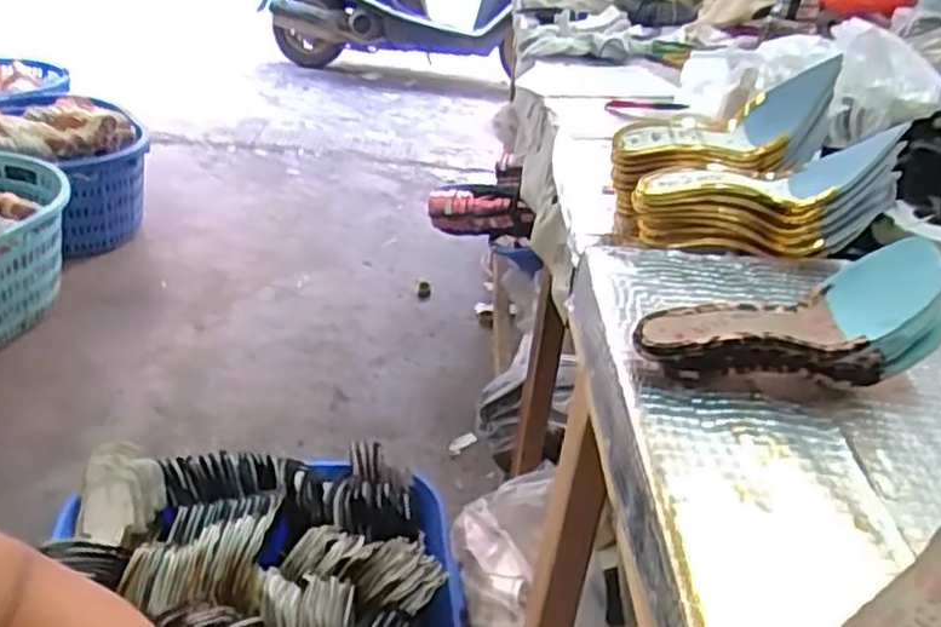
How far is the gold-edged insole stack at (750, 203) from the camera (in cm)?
78.0
